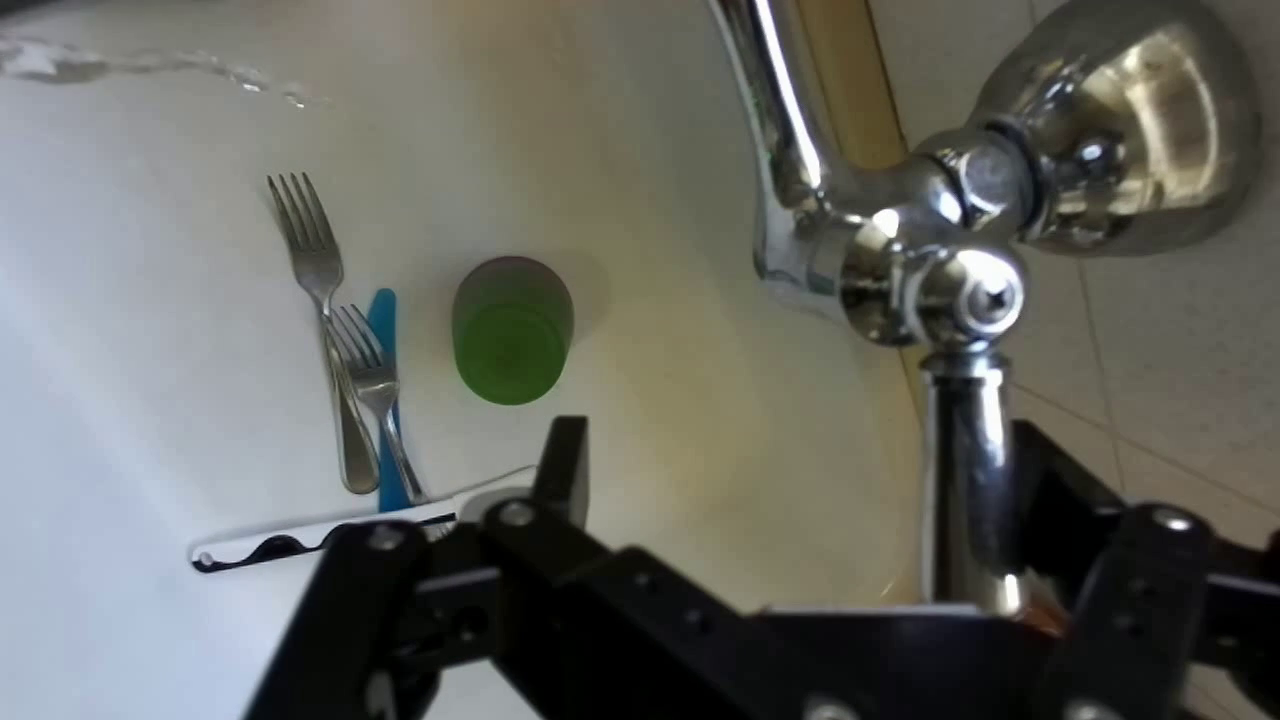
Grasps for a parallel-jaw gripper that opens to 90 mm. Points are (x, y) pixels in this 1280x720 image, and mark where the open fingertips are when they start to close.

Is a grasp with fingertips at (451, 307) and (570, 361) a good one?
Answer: Yes

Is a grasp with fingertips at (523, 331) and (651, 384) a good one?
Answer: No

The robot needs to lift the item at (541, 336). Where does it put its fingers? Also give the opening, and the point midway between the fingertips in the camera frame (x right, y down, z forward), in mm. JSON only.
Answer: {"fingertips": [[435, 338], [578, 322]], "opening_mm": 80, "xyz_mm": [-77, -18, 413]}

